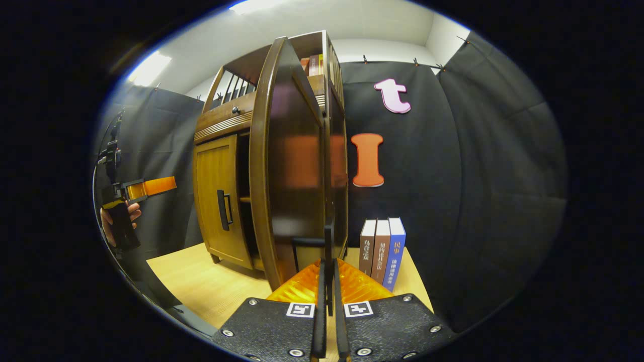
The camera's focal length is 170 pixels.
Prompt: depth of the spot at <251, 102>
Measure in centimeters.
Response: 41.9 cm

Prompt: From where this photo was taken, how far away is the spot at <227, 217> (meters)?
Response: 0.477 m

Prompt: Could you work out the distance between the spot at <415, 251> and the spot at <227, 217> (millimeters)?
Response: 977 mm

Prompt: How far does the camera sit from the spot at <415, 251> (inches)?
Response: 30.1 in

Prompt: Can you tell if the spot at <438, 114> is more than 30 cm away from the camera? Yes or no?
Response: yes

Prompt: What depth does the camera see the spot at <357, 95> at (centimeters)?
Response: 82.1 cm

